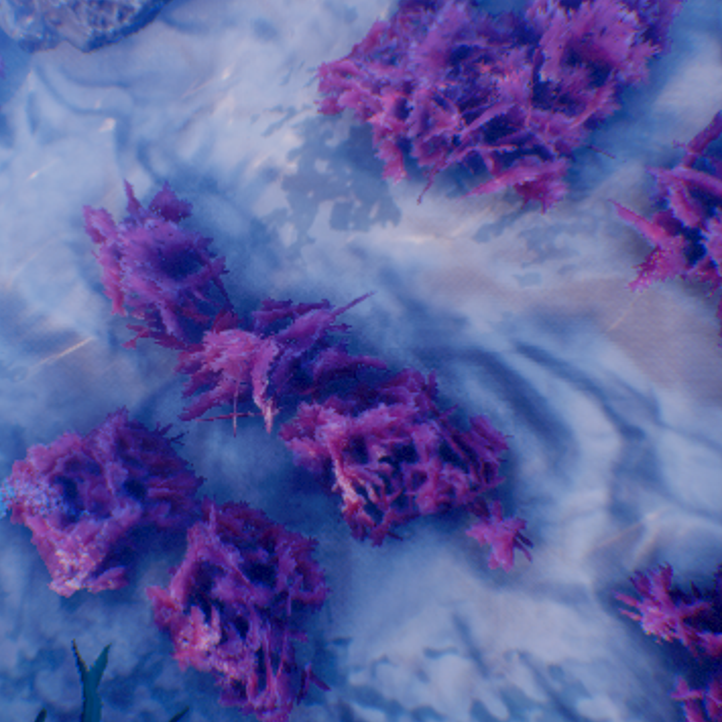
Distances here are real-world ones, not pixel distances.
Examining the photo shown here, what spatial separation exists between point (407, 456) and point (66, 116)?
537 cm

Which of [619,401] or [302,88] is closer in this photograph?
[619,401]

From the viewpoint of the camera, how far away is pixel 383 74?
203 inches

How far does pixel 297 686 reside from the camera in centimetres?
406

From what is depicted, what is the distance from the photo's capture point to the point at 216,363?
16.1 feet

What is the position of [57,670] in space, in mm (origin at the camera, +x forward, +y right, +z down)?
(4141, -2041, 2074)

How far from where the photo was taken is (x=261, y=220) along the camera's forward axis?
5.60 metres

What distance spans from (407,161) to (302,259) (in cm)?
116

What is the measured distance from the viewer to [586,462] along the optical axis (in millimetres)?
4400

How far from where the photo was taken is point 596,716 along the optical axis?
375cm

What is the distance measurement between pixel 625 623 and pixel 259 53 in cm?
569

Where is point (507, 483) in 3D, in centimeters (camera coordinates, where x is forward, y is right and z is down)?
(446, 91, 79)

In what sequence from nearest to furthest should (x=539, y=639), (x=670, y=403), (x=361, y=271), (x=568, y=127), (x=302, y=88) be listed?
(x=539, y=639), (x=670, y=403), (x=568, y=127), (x=361, y=271), (x=302, y=88)

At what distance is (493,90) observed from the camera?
496cm

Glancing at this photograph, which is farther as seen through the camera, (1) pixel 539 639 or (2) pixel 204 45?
(2) pixel 204 45

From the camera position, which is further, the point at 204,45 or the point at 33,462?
the point at 204,45

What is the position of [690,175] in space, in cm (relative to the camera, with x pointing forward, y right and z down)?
(459, 208, -121)

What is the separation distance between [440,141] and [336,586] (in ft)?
10.8

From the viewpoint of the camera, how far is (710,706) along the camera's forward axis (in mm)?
3480

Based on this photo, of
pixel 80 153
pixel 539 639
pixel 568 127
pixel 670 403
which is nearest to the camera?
pixel 539 639

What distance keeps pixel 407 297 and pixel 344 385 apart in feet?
2.71

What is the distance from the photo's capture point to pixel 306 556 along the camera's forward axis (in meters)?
4.25

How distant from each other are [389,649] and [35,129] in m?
6.44
